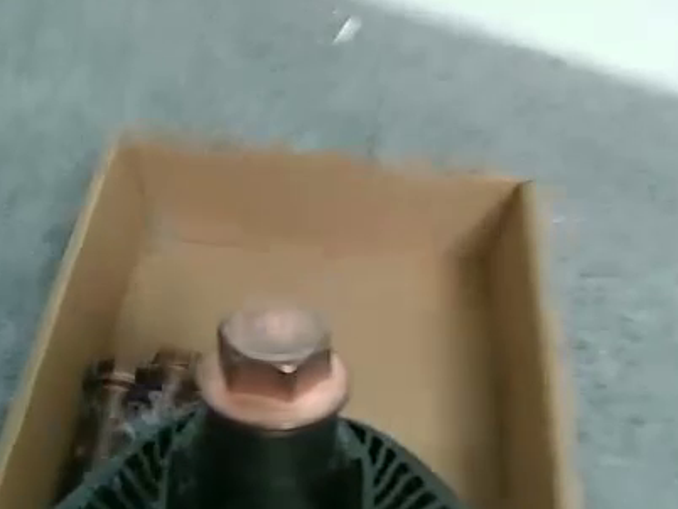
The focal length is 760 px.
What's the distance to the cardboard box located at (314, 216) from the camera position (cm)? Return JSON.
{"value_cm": 30.2}

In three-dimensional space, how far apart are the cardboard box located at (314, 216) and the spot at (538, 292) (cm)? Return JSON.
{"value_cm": 9.4}

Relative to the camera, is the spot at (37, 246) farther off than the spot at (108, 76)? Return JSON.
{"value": false}

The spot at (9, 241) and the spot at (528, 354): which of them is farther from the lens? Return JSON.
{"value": "spot at (9, 241)"}

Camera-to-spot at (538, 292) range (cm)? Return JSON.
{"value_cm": 25.3}

